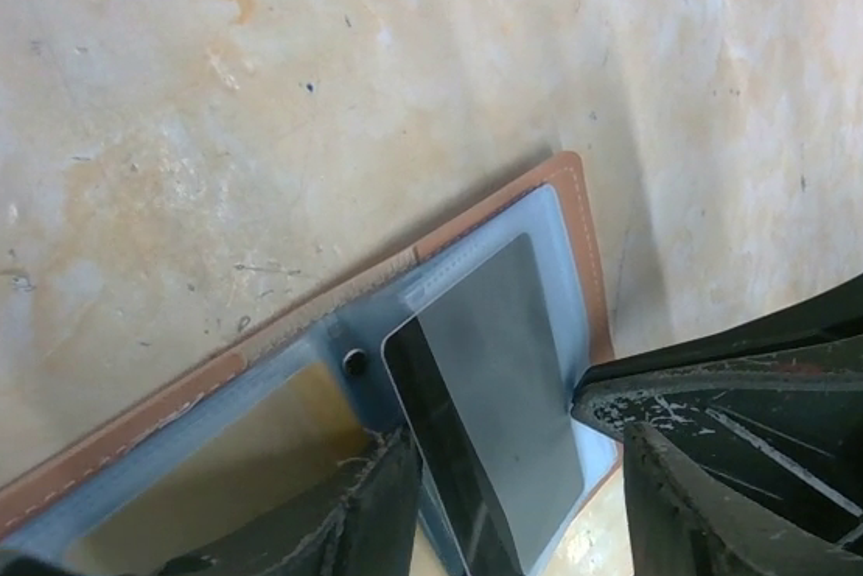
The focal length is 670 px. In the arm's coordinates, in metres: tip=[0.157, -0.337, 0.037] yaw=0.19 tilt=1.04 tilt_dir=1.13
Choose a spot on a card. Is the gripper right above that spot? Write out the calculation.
Card: at (496, 389)
Where the gripper would land: (470, 426)
Error right in the picture ≈ 0.010 m
Error up in the picture ≈ 0.007 m
Picture right, in the arm's axes = (cos(yaw), sin(yaw)) = (cos(0.19), sin(0.19)) = (0.982, 0.189)
Picture up, in the arm's axes = (-sin(yaw), cos(yaw)) = (-0.189, 0.982)
Move = error right · picture right + error up · picture up = 0.010 · (0.982, 0.189) + 0.007 · (-0.189, 0.982) = (0.008, 0.009) m
Goal = tip + move = (0.157, -0.337) + (0.008, 0.009) = (0.165, -0.328) m
Distance to move = √(0.008² + 0.009²) = 0.012 m
Lined up (within 0.02 m)? 0.012 < 0.02, so yes
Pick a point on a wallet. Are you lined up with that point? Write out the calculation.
Wallet: at (84, 463)
Where the gripper would land: (470, 426)
Error right in the picture ≈ -0.078 m
Error up in the picture ≈ 0.004 m
Picture right, in the arm's axes = (cos(yaw), sin(yaw)) = (cos(0.19), sin(0.19)) = (0.982, 0.189)
Picture up, in the arm's axes = (-sin(yaw), cos(yaw)) = (-0.189, 0.982)
Move = error right · picture right + error up · picture up = -0.078 · (0.982, 0.189) + 0.004 · (-0.189, 0.982) = (-0.077, -0.011) m
Goal = tip + move = (0.157, -0.337) + (-0.077, -0.011) = (0.080, -0.348) m
Distance to move = √((-0.077)² + (-0.011)²) = 0.078 m
Lined up (within 0.02 m)? 0.078 ≥ 0.02, so no
